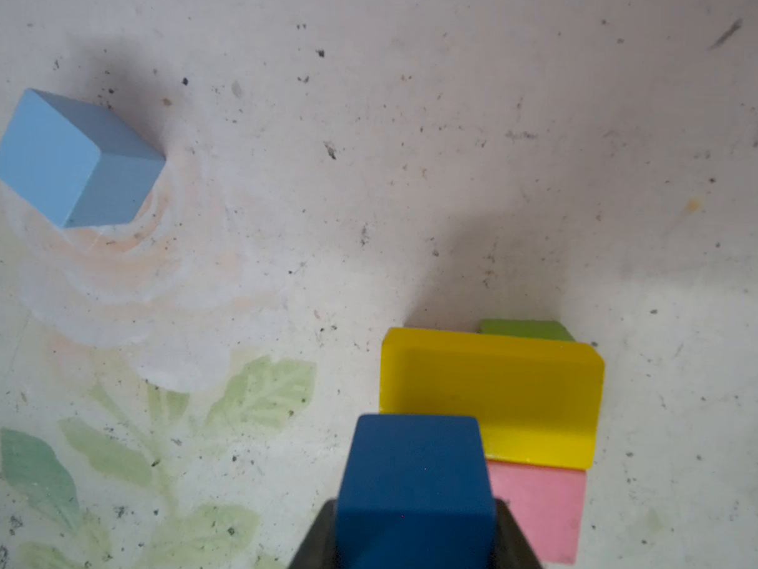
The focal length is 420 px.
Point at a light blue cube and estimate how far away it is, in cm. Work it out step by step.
Pixel: (77, 163)
Opposite edges: (48, 218), (103, 108)
Size in the image = sqrt((103 - 48)**2 + (218 - 108)**2) = 123 px
Actual size ~ 4.1 cm
Depth = focal length * actual size / size in the image = 420 * 4.1 / 123 = 14.0 cm
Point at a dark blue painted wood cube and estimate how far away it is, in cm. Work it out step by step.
Pixel: (414, 499)
Opposite edges: (335, 525), (495, 525)
Size in the image = 495 - 335 = 160 px
Actual size ~ 2.9 cm
Depth = focal length * actual size / size in the image = 420 * 2.9 / 160 = 7.6 cm
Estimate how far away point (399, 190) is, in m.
0.152
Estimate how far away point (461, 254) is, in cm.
15.4
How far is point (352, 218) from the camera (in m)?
0.155
